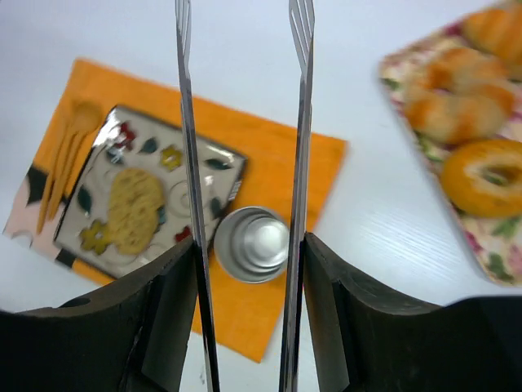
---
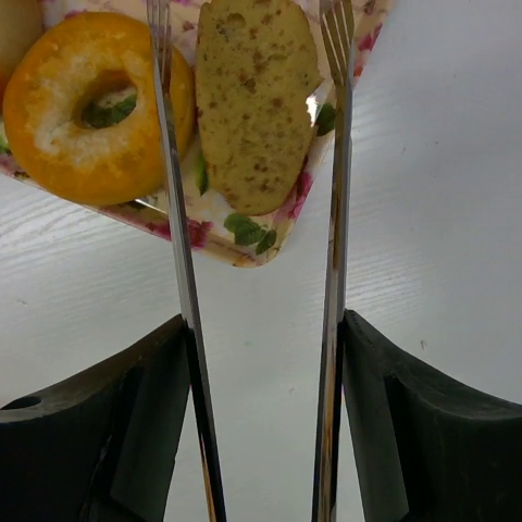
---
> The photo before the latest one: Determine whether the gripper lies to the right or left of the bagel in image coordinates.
left
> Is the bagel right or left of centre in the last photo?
left
